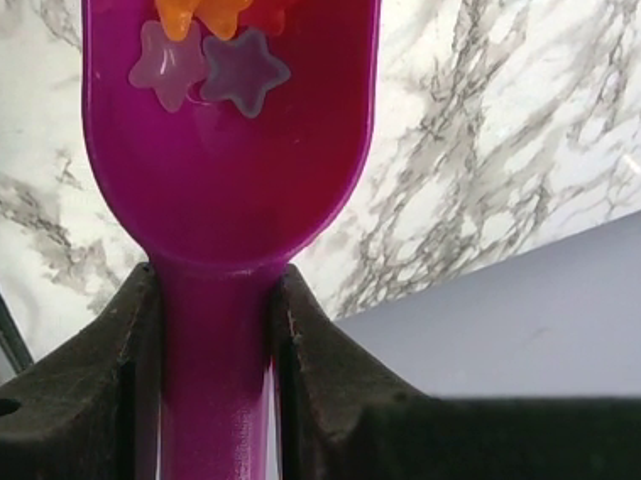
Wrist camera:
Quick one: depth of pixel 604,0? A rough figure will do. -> 18 inches.
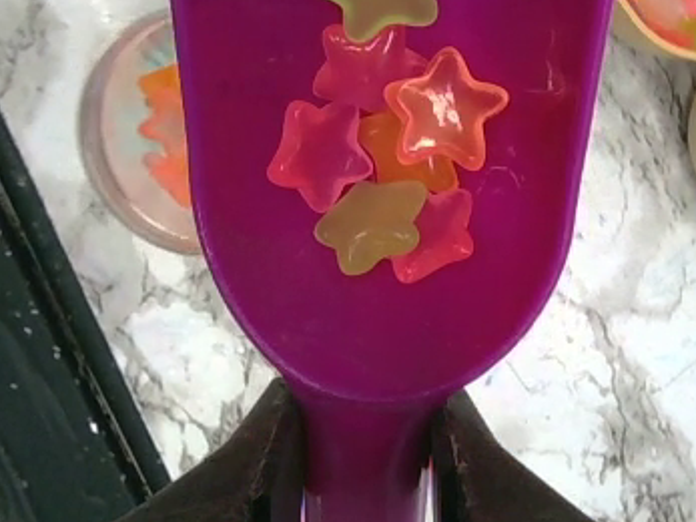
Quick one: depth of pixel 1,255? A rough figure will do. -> 13 inches.
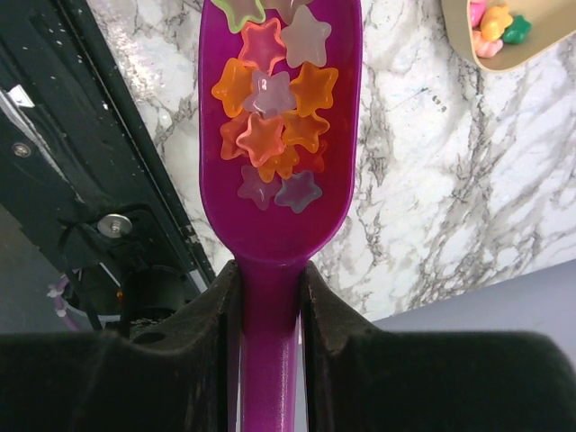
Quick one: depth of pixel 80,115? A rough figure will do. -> 11 inches.
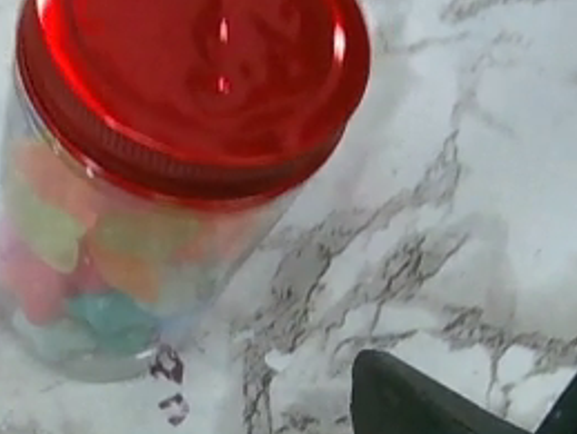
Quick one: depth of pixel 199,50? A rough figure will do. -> 6 inches.
